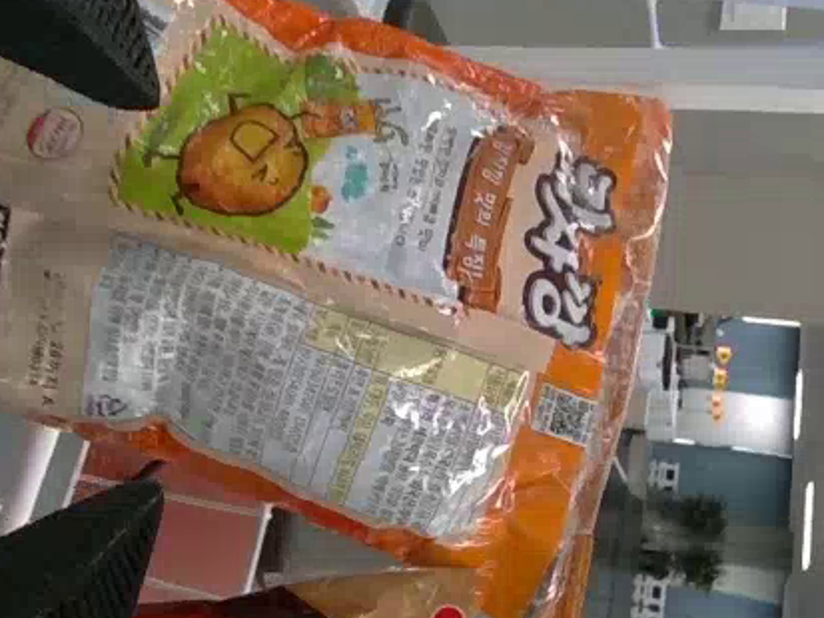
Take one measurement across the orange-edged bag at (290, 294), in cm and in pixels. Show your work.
Real size ~ 13.9 cm
Opposite edges: (217, 477), (396, 31)
Size in pixels = sqrt((396 - 217)**2 + (477 - 31)**2) = 481 px
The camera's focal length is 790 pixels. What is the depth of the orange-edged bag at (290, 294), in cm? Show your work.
Distance = focal length * real size / size in pixels = 790 * 13.9 / 481 = 22.8 cm
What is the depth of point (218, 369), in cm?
20.6
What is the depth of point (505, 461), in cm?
21.7
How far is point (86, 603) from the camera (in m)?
0.126
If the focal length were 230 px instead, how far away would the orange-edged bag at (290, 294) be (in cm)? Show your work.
Distance = focal length * real size / size in pixels = 230 * 13.9 / 481 = 6.6 cm
